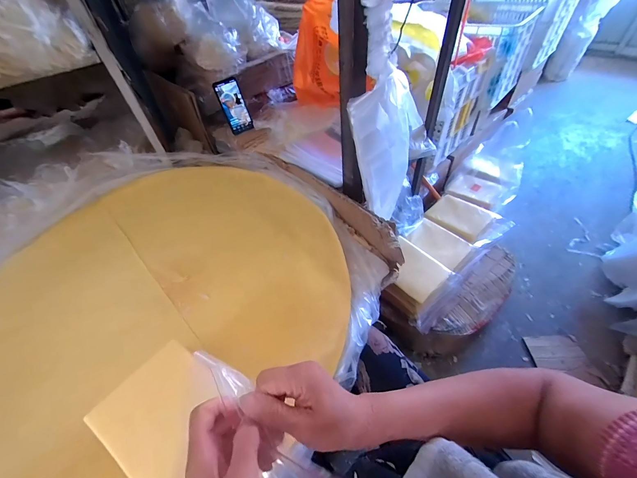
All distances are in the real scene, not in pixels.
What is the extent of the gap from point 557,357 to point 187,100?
1517mm

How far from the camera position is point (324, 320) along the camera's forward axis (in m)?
0.57

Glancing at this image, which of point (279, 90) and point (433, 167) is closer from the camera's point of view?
point (279, 90)

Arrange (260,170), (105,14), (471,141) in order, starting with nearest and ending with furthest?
1. (260,170)
2. (105,14)
3. (471,141)

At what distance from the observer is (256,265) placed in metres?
0.67

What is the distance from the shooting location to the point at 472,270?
1.04 m

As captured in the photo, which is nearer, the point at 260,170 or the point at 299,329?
the point at 299,329

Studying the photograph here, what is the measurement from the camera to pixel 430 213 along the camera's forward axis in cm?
115.6

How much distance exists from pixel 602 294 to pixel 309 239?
1.39 meters

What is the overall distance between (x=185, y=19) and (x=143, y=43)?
0.649 feet

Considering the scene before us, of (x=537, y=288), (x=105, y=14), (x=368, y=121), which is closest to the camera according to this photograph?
(x=368, y=121)

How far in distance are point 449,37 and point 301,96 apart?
0.48 metres

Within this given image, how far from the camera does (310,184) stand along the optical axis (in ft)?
2.41

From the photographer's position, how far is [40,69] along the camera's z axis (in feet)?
1.96

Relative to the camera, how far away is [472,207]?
42.13 inches

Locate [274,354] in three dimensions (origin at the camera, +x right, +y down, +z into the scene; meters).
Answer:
(-0.090, 0.236, 0.558)

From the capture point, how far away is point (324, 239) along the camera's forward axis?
2.193ft

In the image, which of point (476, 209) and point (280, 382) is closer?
point (280, 382)

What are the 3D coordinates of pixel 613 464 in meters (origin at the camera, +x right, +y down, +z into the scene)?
(0.199, 0.152, 0.185)

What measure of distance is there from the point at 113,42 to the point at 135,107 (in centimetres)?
49.7

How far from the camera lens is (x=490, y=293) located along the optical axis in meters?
1.00

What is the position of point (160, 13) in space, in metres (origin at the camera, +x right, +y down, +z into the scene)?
(-0.488, -0.697, 0.850)

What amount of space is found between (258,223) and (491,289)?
2.853ft
